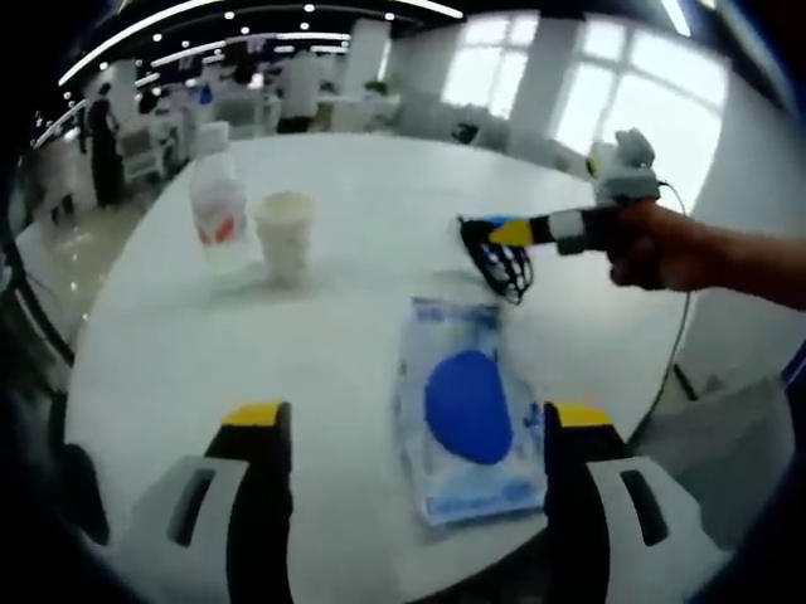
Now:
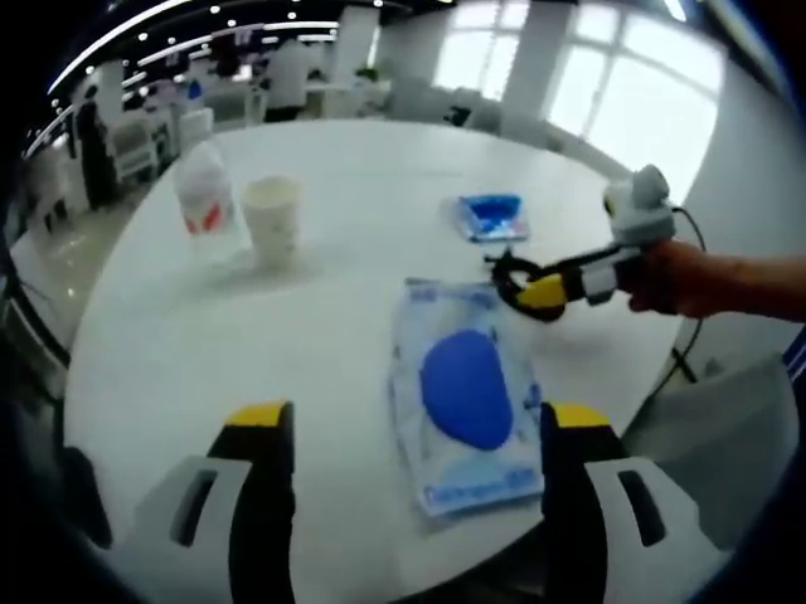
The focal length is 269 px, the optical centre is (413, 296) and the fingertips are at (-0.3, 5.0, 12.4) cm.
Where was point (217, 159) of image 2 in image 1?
[232, 172]
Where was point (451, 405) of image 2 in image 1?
[453, 421]
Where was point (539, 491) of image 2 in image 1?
[539, 501]
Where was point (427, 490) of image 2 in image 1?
[429, 500]
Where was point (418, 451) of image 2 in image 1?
[421, 463]
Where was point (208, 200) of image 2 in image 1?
[222, 213]
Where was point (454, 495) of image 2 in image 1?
[455, 507]
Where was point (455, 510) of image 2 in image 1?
[455, 520]
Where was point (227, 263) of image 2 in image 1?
[238, 275]
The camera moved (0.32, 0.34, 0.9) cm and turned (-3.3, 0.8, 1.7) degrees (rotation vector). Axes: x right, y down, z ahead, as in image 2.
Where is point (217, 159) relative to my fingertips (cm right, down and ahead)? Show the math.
Same point in image 1: (232, 172)
Lens distortion: too large to triangulate
Estimated depth ≈ 16.8 cm
Right of the camera ≈ -17.5 cm
Down from the camera ≈ -12.3 cm
From the fingertips = (right, down, depth) − fingertips = (-17.5, -12.3, 16.8) − (-0.3, 5.0, 12.4) = (-17.2, -17.3, 4.4) cm
Between the fingers? no
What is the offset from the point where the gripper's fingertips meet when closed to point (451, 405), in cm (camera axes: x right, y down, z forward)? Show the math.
Same point in image 1: (453, 421)
Lens distortion: small
Corrected for the turn = (453, 421) rotated by (3.3, -0.8, -1.7) degrees = (452, 401)
Parallax in y = 401 − 405 = -4 px, too small to triangulate
Estimated depth ≈ 19.3 cm
Right of the camera ≈ 2.9 cm
Down from the camera ≈ 8.4 cm
From the fingertips = (right, down, depth) − fingertips = (2.9, 8.4, 19.3) − (-0.3, 5.0, 12.4) = (3.2, 3.4, 6.9) cm
Between the fingers? no
